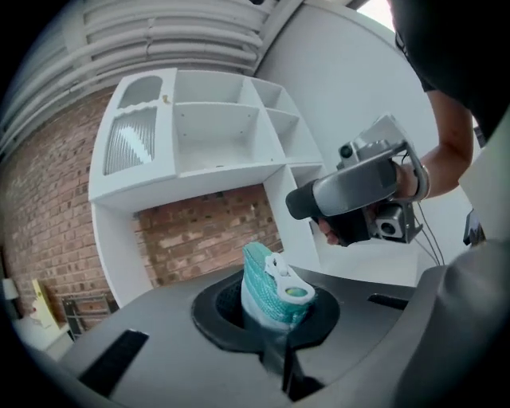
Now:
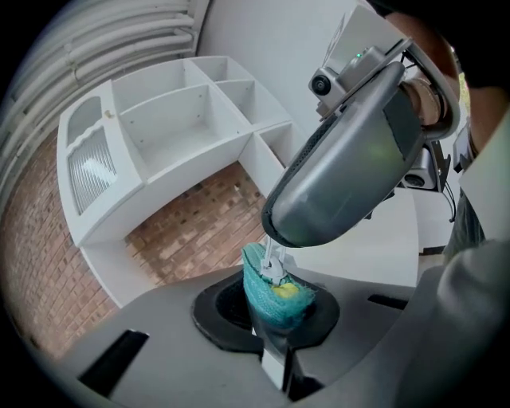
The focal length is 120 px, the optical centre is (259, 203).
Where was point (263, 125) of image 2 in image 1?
[296, 160]
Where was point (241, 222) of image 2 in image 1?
[245, 240]
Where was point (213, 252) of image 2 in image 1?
[210, 259]
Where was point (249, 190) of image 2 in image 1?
[264, 213]
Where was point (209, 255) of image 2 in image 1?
[205, 260]
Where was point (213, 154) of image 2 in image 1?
[245, 173]
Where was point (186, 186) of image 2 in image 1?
[210, 190]
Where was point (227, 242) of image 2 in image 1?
[226, 255]
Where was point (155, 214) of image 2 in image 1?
[171, 204]
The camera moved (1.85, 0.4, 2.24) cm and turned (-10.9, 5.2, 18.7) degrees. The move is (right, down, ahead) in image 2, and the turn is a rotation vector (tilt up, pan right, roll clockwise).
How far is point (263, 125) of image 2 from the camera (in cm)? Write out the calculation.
In image 1: (296, 160)
Lens distortion: too large to triangulate
Depth by eye: about 45.8 cm
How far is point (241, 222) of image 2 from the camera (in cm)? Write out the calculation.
In image 1: (245, 240)
Lens distortion: small
Corrected for the turn = (245, 240) rotated by (10.9, -5.2, -18.7) degrees = (243, 221)
Parallax in x = 243 - 241 = 2 px, too small to triangulate
Depth by eye: about 67.6 cm
